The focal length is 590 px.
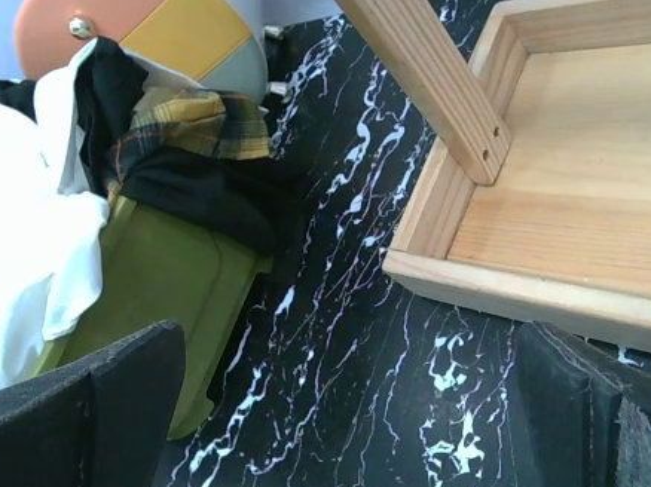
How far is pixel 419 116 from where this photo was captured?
536 millimetres

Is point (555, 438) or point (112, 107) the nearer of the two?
point (555, 438)

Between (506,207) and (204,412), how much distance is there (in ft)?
1.06

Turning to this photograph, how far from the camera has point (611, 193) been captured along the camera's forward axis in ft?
1.21

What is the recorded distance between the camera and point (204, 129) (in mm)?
481

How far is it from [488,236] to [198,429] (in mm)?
317

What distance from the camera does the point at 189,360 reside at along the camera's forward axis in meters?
0.51

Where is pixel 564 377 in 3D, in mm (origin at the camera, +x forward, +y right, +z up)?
(110, 47, -26)

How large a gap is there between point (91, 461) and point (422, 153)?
0.45 m

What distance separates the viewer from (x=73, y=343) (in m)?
0.43

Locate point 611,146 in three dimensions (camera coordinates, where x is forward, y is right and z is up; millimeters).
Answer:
(386, 196, 67)

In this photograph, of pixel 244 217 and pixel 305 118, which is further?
pixel 305 118

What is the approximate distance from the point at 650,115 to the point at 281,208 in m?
0.31

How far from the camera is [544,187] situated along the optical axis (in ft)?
1.34

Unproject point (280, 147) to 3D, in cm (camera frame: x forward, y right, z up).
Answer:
(66.3, -4.9, 10.6)

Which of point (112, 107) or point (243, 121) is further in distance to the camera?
point (243, 121)

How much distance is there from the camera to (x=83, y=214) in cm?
42.1

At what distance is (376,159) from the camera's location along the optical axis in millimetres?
548

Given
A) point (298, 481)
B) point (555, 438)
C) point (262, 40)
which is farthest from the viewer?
point (262, 40)

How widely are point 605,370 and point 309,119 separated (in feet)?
1.89

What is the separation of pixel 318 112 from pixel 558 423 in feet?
1.85

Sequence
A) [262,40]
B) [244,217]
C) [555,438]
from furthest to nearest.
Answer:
[262,40] > [244,217] > [555,438]

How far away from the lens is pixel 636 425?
0.08 metres
